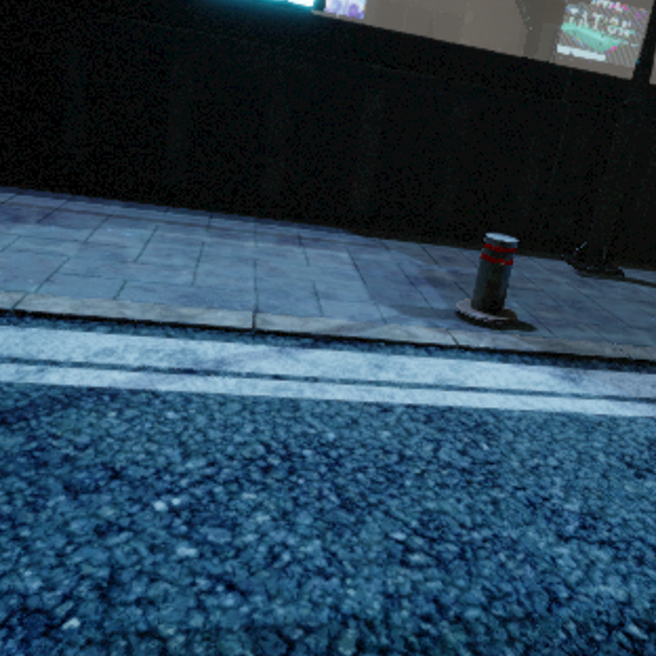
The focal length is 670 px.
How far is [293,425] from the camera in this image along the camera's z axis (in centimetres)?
297

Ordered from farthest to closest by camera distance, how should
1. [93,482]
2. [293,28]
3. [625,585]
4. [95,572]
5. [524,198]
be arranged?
1. [524,198]
2. [293,28]
3. [93,482]
4. [625,585]
5. [95,572]

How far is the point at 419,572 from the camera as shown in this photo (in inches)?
84.1

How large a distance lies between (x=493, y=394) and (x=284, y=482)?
145cm

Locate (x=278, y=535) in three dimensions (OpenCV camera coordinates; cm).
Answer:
(-15, 68, 226)

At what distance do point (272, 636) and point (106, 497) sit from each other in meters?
0.82

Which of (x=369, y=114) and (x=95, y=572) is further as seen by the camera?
(x=369, y=114)

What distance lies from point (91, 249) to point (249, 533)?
11.3ft

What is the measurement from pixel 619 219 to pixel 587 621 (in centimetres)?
639

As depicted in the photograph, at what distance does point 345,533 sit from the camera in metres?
2.30

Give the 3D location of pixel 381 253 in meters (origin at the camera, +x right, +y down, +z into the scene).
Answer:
(0.54, -0.70, 6.31)

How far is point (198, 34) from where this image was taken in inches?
252

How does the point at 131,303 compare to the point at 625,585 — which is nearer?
the point at 625,585

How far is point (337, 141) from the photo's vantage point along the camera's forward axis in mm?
6844

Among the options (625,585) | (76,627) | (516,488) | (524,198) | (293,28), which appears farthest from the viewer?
(524,198)

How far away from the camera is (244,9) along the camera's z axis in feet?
21.3

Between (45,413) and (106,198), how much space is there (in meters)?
4.42

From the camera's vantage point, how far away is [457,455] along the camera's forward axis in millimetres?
2876

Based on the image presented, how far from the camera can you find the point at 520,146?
23.0ft

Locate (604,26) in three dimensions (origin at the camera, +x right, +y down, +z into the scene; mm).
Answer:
(24241, -26303, 55963)

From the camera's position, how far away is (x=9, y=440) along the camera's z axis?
2.64m

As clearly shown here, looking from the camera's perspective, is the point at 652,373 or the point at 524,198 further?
the point at 524,198

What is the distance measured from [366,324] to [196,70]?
357 cm
